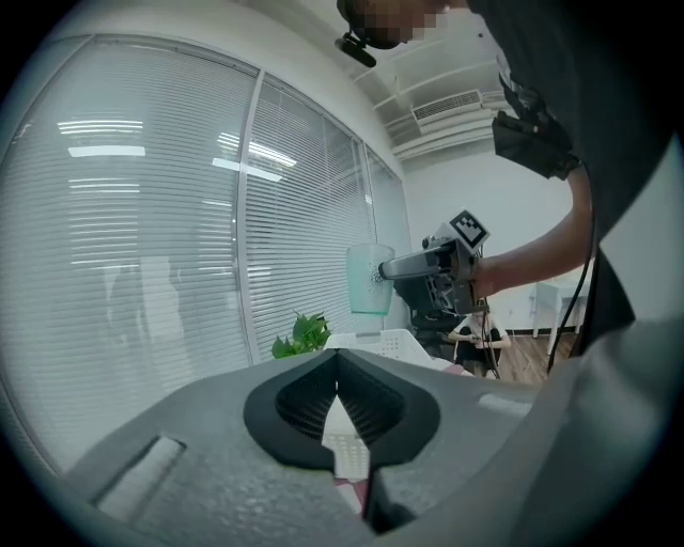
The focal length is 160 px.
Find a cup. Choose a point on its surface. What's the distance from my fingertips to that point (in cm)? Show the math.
Where the fingertips would meet: pixel (349, 344), depth ≈ 11.0 cm
Cup: pixel (369, 291), depth ≈ 21.5 cm
Forward = object depth - fingertip depth = 21.5 - 11.0 = 10.5 cm
Right of the fingertips ≈ 3.4 cm
Down from the fingertips ≈ -2.5 cm
Total distance = √(forward² + right² + down²) = √(10.5² + 3.4² + (-2.5)²) = 11.3 cm
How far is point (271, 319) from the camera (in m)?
0.65
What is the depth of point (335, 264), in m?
0.97
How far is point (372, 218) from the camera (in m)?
1.38
